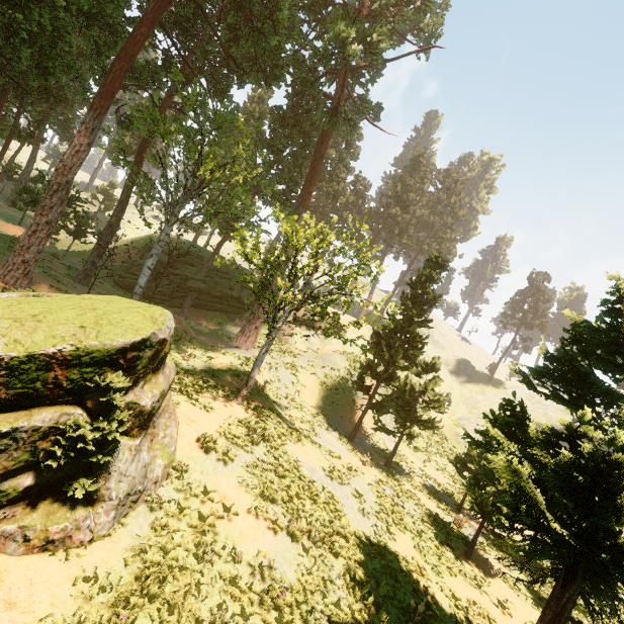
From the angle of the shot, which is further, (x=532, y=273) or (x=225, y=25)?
(x=532, y=273)

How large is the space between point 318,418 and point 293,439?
955cm

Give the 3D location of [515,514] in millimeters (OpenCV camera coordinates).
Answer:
(4110, 4104, 6556)

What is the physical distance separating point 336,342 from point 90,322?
3663 centimetres

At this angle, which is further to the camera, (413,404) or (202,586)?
(413,404)

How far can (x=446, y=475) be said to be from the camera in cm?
2840

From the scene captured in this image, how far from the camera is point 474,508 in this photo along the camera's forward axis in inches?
597

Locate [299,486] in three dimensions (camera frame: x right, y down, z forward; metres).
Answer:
(-0.48, 6.75, 12.35)

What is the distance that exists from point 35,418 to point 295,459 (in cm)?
996

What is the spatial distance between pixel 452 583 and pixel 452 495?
40.9 feet

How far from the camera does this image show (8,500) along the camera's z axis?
6207 millimetres

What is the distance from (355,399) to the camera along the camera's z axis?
30.3 m

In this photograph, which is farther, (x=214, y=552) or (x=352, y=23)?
(x=352, y=23)

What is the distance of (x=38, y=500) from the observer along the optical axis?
6.73m

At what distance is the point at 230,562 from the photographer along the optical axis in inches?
331

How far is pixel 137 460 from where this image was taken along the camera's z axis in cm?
836

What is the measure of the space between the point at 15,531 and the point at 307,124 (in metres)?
39.0

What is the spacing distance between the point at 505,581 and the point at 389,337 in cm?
1506

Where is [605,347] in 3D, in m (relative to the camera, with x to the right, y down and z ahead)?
(7.29, 0.89, 8.15)

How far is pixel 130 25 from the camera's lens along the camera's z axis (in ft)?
75.6

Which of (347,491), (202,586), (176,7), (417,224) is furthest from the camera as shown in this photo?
(417,224)

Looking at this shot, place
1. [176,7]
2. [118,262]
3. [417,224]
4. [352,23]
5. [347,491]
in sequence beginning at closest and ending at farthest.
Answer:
[347,491] → [352,23] → [176,7] → [118,262] → [417,224]

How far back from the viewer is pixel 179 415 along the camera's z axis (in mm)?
11831
